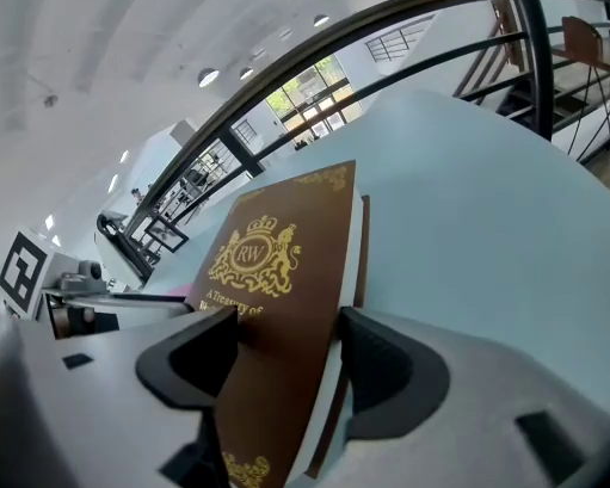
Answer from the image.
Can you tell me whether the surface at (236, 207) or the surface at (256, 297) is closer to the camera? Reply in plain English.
Depth-wise, of the surface at (236, 207) and the surface at (256, 297), the nearer is the surface at (256, 297).
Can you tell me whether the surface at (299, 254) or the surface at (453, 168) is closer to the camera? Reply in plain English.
Depth-wise, of the surface at (299, 254) and the surface at (453, 168), the nearer is the surface at (299, 254).
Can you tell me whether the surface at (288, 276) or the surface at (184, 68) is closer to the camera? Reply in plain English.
Depth-wise, of the surface at (288, 276) and the surface at (184, 68), the nearer is the surface at (288, 276).
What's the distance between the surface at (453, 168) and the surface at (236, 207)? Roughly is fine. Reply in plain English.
As the crow flies, the surface at (453, 168) to the surface at (236, 207) is 272 millimetres.
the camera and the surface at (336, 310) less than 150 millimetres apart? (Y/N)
Y.
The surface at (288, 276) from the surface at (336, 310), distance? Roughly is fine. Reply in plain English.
The vector from the surface at (288, 276) to the surface at (336, 310) has a length of 38 millimetres.
